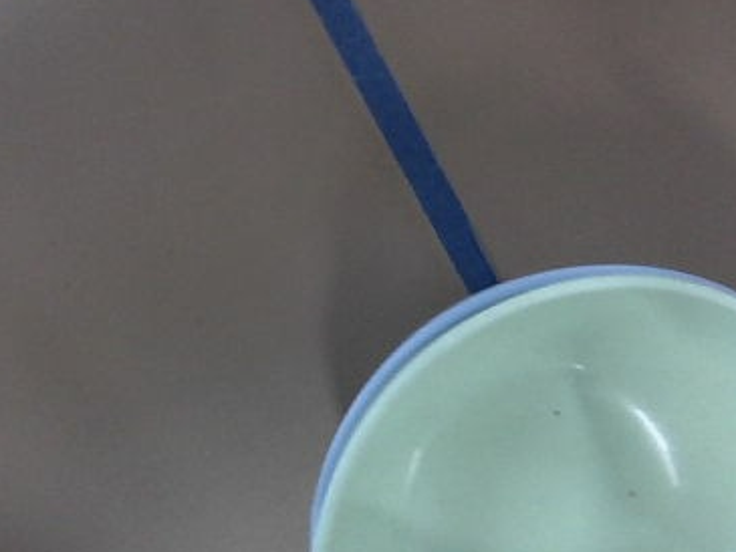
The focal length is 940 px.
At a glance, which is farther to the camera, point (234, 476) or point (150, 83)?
point (234, 476)

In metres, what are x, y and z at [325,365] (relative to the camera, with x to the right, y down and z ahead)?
(-0.012, 0.026, 0.274)

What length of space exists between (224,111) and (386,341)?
8.0 centimetres

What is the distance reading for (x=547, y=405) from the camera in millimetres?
262

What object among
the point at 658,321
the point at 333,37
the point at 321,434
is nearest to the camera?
the point at 658,321

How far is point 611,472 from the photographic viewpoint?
0.268 meters

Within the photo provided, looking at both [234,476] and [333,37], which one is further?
[234,476]

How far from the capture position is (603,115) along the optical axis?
263 mm

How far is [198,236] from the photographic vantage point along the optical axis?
0.872 ft

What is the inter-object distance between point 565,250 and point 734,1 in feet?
0.263

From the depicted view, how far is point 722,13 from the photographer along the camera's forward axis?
259mm

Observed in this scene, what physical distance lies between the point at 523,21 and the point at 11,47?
5.49 inches

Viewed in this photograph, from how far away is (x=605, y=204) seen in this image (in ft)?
0.878

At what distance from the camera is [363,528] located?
0.249 meters

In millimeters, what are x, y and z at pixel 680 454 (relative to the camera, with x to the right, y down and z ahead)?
(87, 50, 264)

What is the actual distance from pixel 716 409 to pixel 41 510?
0.645 feet

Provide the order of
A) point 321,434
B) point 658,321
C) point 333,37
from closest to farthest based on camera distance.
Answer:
point 658,321
point 333,37
point 321,434

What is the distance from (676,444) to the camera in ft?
0.865

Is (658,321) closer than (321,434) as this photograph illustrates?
Yes

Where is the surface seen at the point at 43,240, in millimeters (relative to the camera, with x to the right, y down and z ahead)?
(-92, -10, 265)

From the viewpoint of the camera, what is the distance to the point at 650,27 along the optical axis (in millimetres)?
259

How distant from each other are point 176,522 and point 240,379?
0.163 ft
